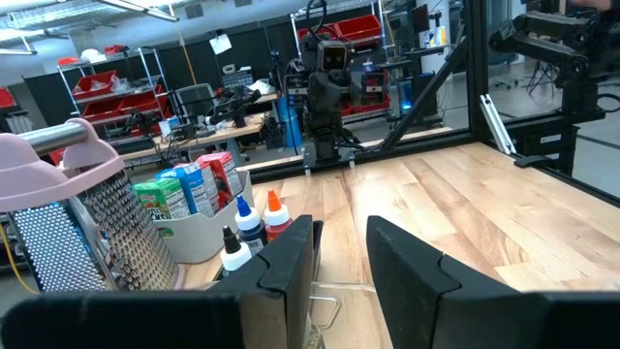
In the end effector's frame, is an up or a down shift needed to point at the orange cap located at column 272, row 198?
In gripper coordinates, pointing straight at the orange cap located at column 272, row 198 requires the gripper to move down.

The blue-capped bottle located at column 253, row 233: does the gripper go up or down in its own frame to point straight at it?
For pointing at the blue-capped bottle located at column 253, row 233, the required vertical shift in the tool frame is down.

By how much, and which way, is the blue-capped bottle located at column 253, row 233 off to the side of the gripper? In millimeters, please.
81 millimeters left to line up with the blue-capped bottle located at column 253, row 233.

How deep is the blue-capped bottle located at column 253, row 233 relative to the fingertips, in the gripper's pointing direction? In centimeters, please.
I'd say 23.0 centimeters.

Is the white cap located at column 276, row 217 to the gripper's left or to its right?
I'm going with left.

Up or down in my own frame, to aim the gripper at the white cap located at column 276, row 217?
To aim directly at the white cap located at column 276, row 217, the end effector must shift, in its own frame, down.

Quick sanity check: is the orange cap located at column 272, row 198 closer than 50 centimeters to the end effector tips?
Yep

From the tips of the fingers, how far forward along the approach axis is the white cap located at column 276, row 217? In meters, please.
Approx. 0.227 meters.

